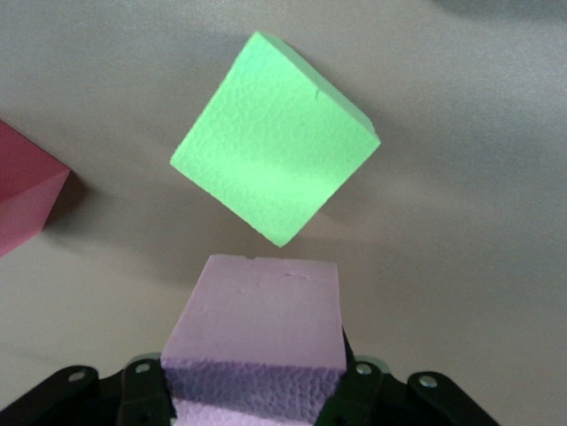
Question: For this image, determine the depth of the green block at pixel x=275, y=146.
1: 5.1 in 2: 12.5 in 3: 3.3 in 4: 8.0 in
Answer: 1: 5.1 in

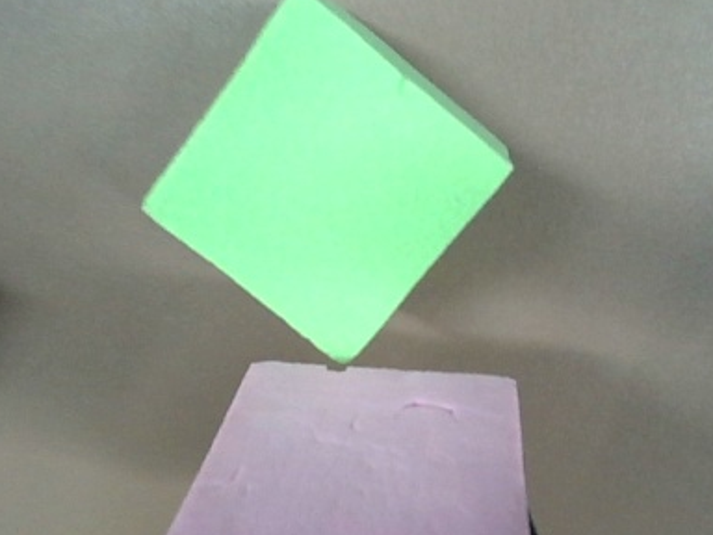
Question: For this image, determine the depth of the green block at pixel x=327, y=220.
1: 18.3 in 2: 31.1 in 3: 6.3 in 4: 10.7 in
Answer: 3: 6.3 in

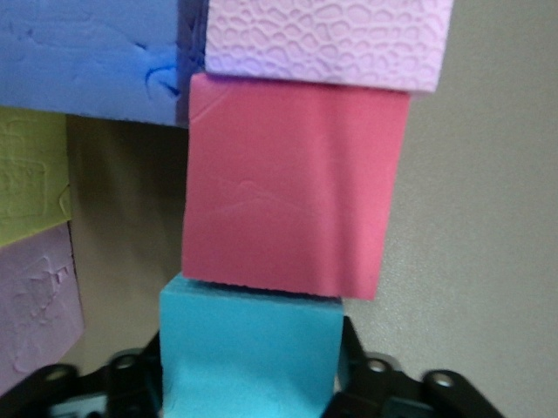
Question: For this image, determine the depth of the yellow block at pixel x=31, y=175.
1: 29.7 in 2: 16.7 in 3: 9.4 in 4: 5.3 in
Answer: 4: 5.3 in

